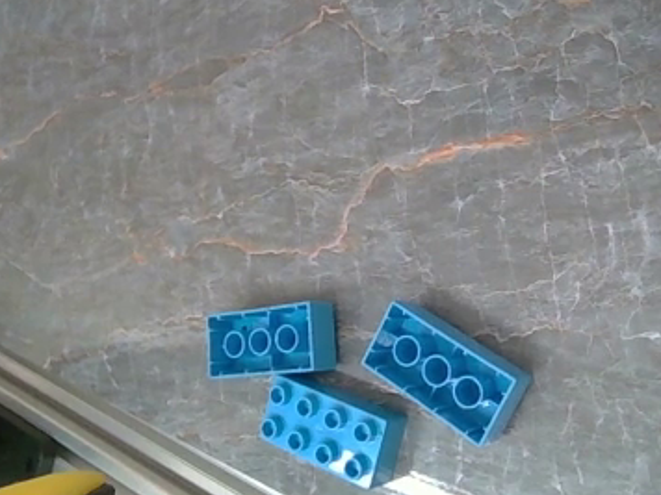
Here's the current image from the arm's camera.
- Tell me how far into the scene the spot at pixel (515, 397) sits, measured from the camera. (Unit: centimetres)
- 28.3 cm
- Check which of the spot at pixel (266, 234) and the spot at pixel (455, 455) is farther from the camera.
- The spot at pixel (266, 234)
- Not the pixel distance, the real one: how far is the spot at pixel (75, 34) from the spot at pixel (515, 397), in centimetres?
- 37.9 cm
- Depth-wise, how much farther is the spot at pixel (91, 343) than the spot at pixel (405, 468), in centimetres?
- 12.7 cm
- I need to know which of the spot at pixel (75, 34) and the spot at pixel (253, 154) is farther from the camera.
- The spot at pixel (75, 34)
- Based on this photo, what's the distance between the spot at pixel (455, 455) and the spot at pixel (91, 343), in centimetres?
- 24.4 cm
